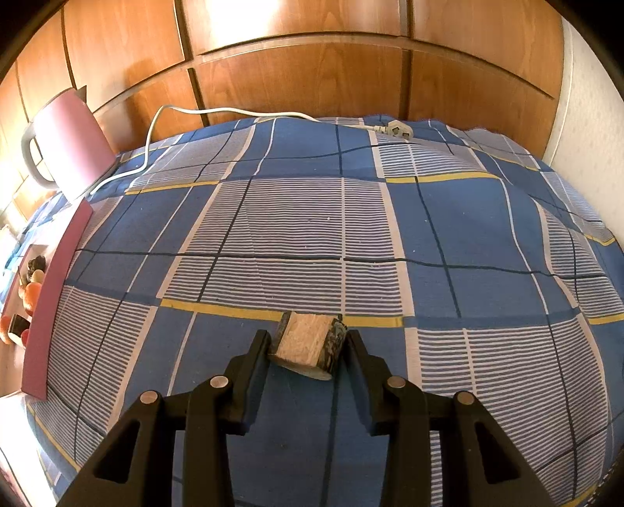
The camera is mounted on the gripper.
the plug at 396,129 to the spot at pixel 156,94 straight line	46.4 centimetres
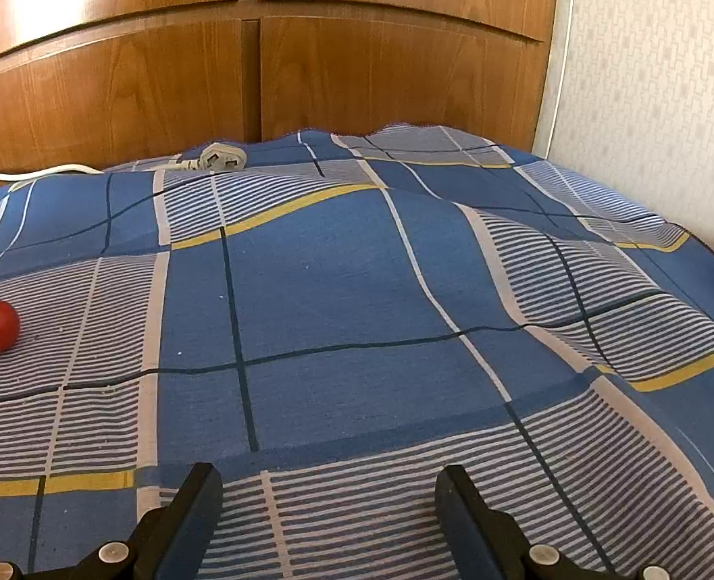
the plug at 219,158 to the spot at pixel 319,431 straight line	25.1 centimetres
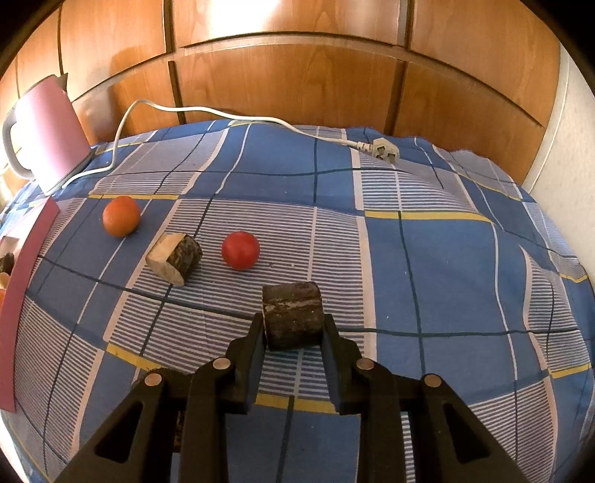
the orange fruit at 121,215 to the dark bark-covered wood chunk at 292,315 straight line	16.6 centimetres
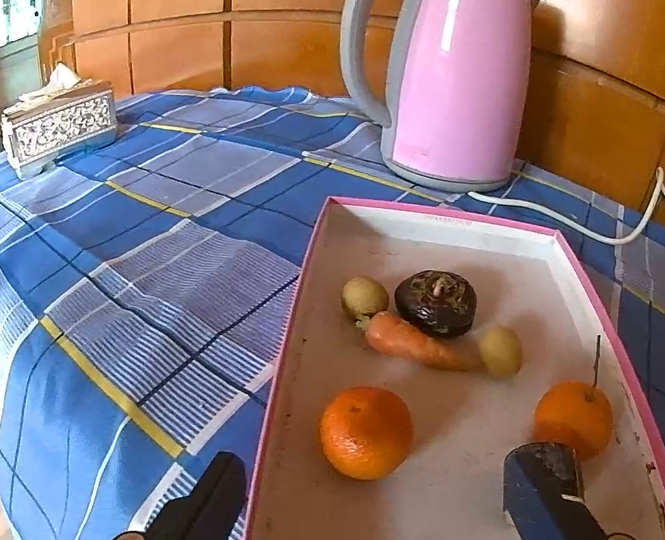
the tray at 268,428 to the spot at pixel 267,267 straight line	14.8 centimetres
